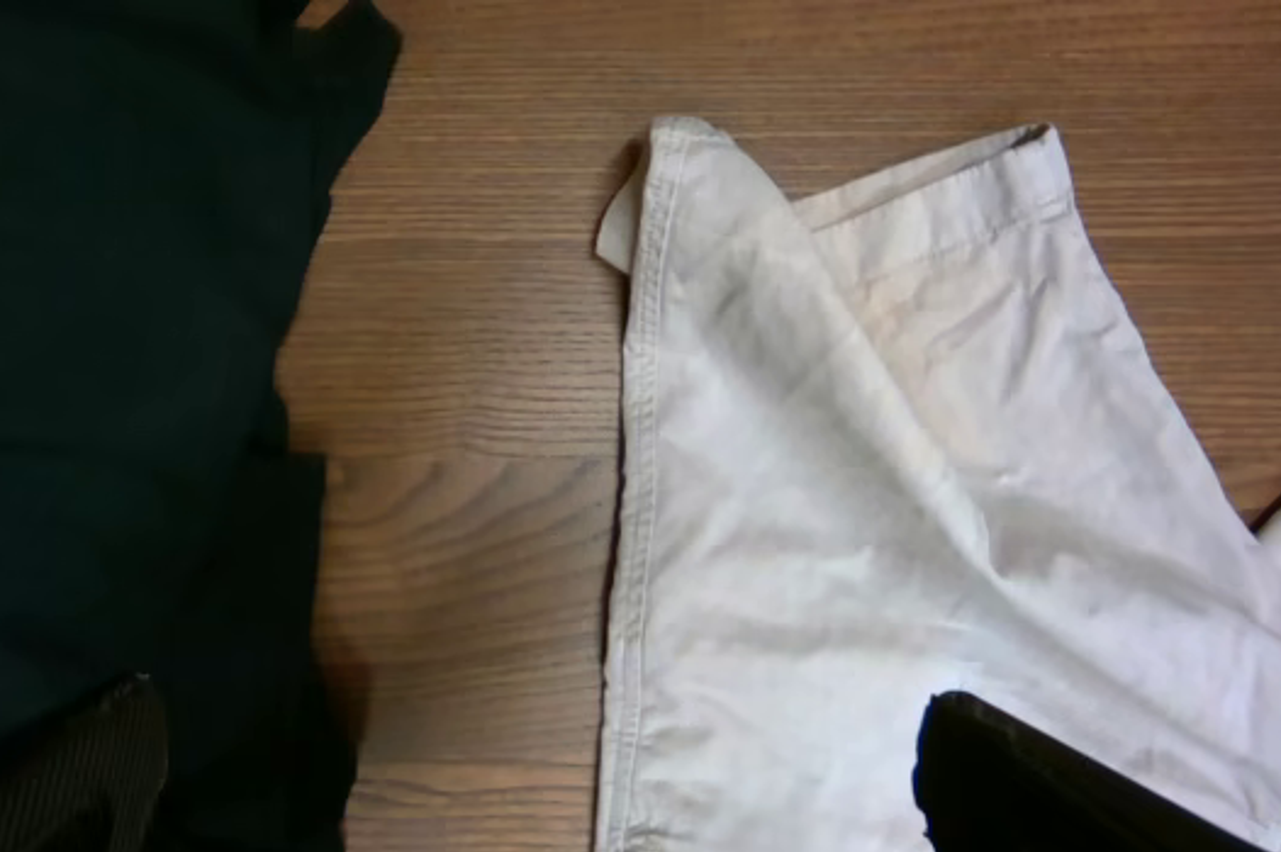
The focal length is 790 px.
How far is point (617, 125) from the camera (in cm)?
32.8
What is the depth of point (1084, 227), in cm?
33.7
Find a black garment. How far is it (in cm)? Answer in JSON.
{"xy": [52, 161], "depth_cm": 28.9}
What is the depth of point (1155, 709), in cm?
33.3
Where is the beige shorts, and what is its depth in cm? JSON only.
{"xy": [929, 519], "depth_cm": 33.1}
